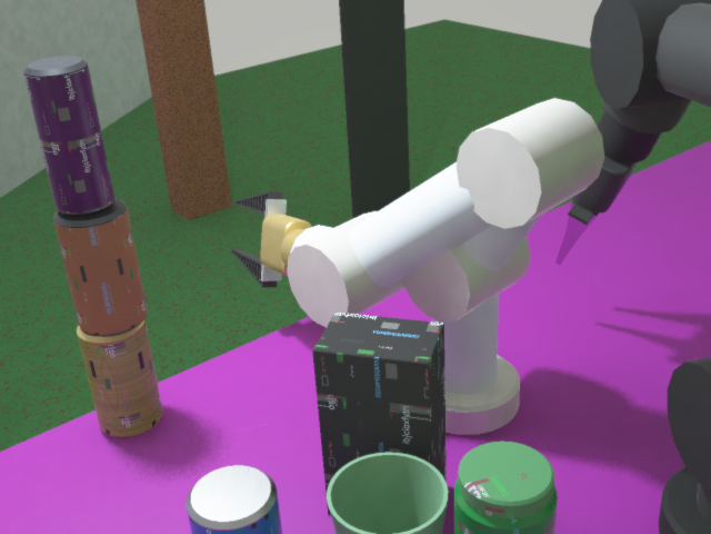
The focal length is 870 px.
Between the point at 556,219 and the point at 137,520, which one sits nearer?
the point at 137,520

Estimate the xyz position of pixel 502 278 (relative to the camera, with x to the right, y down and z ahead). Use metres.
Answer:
(0.137, 0.011, 0.810)

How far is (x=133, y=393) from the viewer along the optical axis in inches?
34.15

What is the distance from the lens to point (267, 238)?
38.43 inches

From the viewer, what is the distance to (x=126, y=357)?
33.37 inches

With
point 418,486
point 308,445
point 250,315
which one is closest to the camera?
point 418,486

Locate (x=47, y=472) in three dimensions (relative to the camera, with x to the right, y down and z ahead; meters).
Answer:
(-0.301, 0.200, 0.851)

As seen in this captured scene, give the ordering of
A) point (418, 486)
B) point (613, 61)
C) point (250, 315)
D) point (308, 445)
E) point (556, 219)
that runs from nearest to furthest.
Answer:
1. point (418, 486)
2. point (613, 61)
3. point (308, 445)
4. point (556, 219)
5. point (250, 315)

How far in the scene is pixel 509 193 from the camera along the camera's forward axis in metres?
0.701

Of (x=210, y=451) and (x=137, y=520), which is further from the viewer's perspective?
(x=210, y=451)

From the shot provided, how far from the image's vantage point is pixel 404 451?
71.7 centimetres

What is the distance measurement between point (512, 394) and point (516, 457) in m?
0.252

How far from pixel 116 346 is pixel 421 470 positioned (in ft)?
1.091

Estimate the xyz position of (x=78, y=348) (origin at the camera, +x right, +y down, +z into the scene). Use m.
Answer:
(-0.895, 0.264, 2.815)

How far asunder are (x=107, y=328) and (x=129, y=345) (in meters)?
0.031

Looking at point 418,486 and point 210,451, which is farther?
point 210,451

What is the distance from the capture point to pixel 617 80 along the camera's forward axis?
753 mm

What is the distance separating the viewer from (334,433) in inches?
28.72

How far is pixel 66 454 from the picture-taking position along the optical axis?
874 mm

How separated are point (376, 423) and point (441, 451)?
8.3cm

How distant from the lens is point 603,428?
0.861 m

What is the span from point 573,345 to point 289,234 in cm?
34.8

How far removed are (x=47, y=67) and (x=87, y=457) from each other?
382 millimetres
